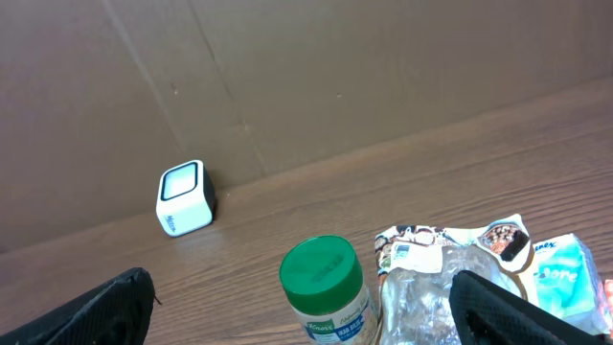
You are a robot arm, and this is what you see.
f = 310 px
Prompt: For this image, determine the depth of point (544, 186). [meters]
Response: In camera coordinates, point (544, 186) has a depth of 0.36 m.

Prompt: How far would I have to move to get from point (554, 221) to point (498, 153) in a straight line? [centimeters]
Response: Point (498, 153) lies at a distance from point (554, 221) of about 16 cm.

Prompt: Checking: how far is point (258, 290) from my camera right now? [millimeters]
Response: From where the picture was taken, point (258, 290) is about 367 mm away.

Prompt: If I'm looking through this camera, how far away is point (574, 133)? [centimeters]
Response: The z-distance from the camera to point (574, 133) is 42 cm.

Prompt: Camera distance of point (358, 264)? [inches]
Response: Along the camera's viewing axis, point (358, 264) is 10 in out.

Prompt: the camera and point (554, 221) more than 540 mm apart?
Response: nope

